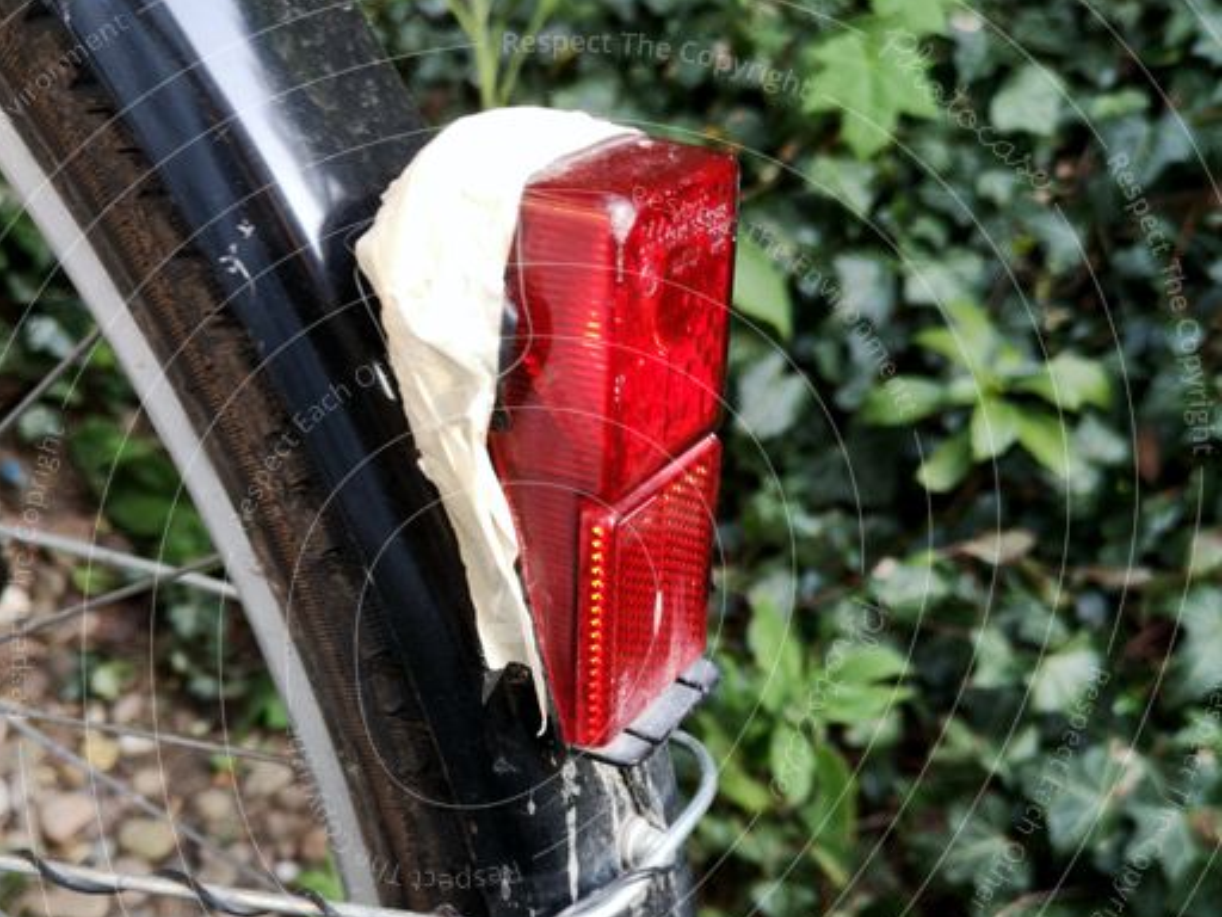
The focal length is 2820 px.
The red plastic lens at (x=619, y=416) and the spoke at (x=53, y=545): which is further from the camera? Checking the red plastic lens at (x=619, y=416) against the spoke at (x=53, y=545), the farther from the camera turns out to be the spoke.
Need the red plastic lens at (x=619, y=416)'s length. End to end, the red plastic lens at (x=619, y=416) spans about 4.0 inches.
Say how far the spoke at (x=53, y=545) is from the red plastic lens at (x=619, y=416). The real-world distance between the spoke at (x=53, y=545) and the red plastic lens at (x=619, y=416) is approximately 9.0 inches.
